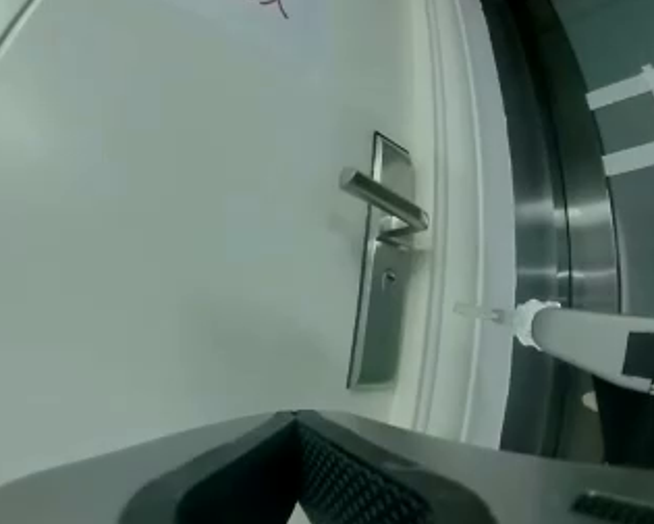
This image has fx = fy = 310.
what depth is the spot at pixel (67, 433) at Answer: The camera is 181 millimetres from the spot at pixel (67, 433).
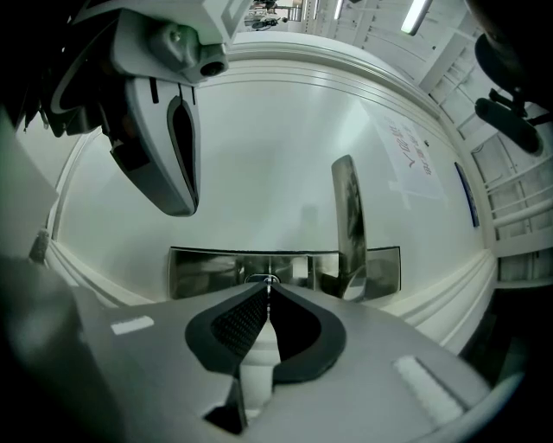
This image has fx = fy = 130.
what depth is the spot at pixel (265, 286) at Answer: The camera is 103 millimetres from the spot at pixel (265, 286).
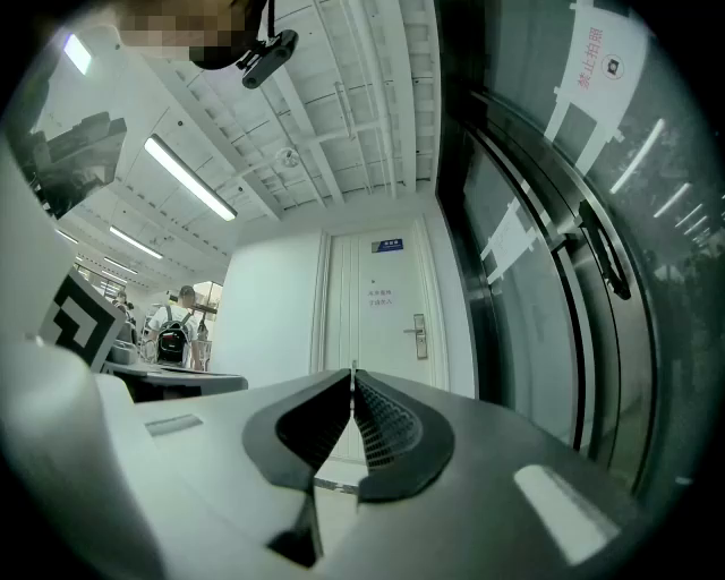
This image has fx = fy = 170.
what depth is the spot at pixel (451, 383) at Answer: The camera is 987 millimetres from the spot at pixel (451, 383).
